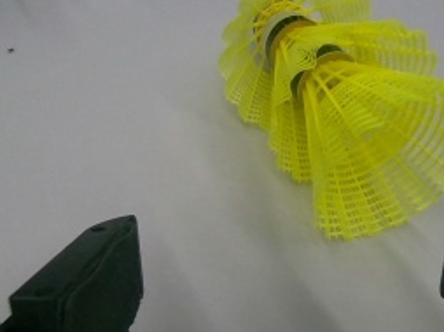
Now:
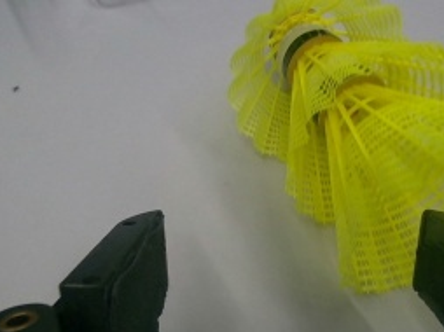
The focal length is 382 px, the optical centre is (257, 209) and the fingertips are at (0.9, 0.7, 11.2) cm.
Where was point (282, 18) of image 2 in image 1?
[267, 4]
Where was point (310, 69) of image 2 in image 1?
[291, 46]
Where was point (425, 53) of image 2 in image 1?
[388, 33]
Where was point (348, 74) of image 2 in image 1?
[324, 53]
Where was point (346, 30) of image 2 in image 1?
[322, 18]
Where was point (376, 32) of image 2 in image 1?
[348, 19]
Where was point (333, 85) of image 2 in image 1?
[310, 62]
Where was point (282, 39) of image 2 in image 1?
[265, 24]
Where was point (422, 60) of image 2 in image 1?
[385, 41]
